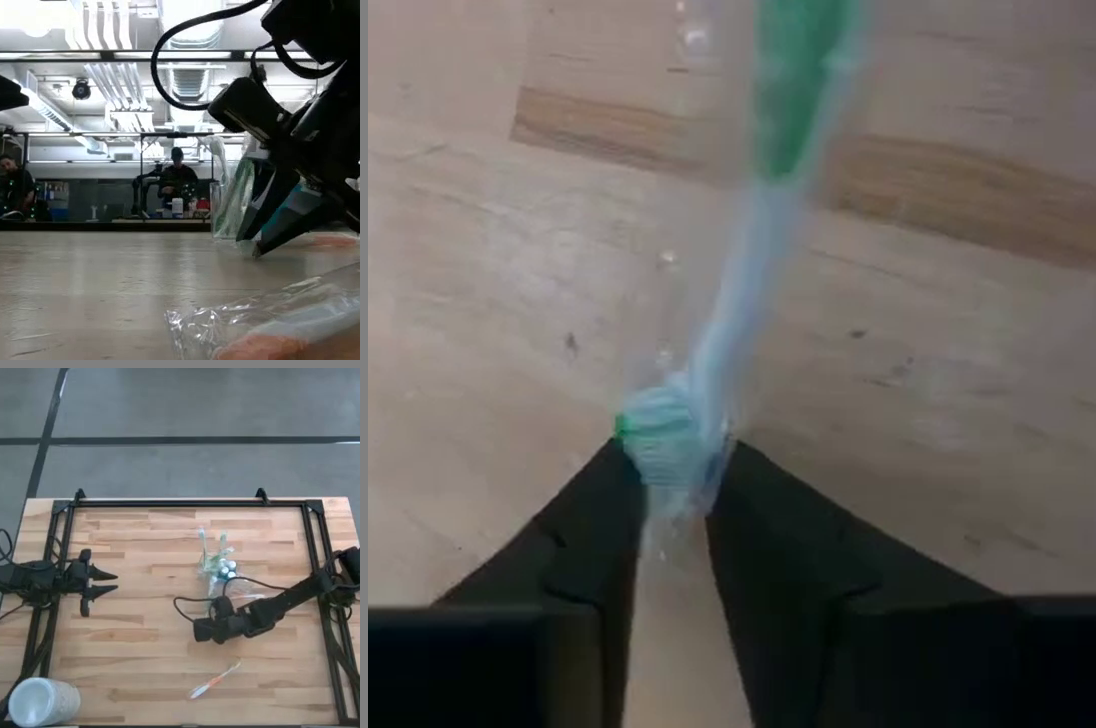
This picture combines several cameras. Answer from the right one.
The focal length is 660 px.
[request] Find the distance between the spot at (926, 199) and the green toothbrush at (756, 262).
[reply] Approximately 2.5 cm.
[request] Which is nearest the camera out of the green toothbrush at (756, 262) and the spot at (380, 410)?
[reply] The green toothbrush at (756, 262).
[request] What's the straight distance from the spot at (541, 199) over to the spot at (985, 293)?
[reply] Approximately 7.8 cm.
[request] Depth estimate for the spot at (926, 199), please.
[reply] Approximately 9.5 cm.
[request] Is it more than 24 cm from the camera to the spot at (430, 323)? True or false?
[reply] False.
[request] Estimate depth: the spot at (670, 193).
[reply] Approximately 11.0 cm.
